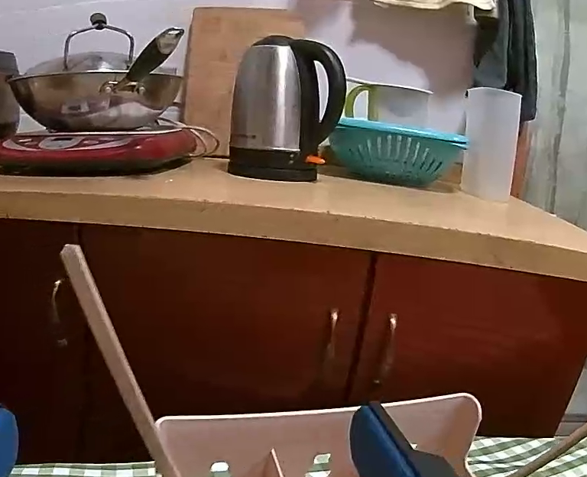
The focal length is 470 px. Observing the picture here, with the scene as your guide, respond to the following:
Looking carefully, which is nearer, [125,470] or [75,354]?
[125,470]

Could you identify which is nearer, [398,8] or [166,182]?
[166,182]

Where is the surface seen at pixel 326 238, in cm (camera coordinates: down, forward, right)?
(0.0, 53.2, 3.8)

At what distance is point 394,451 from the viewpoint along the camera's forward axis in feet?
0.311

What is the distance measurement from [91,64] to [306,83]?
0.333 m

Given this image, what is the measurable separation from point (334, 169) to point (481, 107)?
330 millimetres

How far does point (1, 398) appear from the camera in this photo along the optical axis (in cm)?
61.9

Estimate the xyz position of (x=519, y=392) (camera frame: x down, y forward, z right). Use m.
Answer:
(0.206, 0.601, 0.337)

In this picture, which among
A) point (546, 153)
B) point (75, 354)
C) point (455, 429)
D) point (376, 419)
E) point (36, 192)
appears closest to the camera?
point (376, 419)

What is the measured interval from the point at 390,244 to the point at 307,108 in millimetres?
286

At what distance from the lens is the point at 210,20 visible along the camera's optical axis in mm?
988

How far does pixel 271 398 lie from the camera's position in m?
0.603

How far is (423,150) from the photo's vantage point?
79.8 centimetres

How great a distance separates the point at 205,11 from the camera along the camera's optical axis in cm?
98.5

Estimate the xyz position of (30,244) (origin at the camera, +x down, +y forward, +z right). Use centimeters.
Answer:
(0.3, 55.4, -34.5)

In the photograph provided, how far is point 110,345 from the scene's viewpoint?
15.7 centimetres

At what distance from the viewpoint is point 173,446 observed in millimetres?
212

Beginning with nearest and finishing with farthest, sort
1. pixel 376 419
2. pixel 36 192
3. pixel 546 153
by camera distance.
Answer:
pixel 376 419, pixel 36 192, pixel 546 153

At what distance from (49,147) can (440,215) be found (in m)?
0.567

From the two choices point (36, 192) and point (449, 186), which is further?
point (449, 186)

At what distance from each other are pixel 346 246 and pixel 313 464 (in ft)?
1.041

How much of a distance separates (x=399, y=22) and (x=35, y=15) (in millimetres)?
901

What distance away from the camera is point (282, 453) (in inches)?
9.22
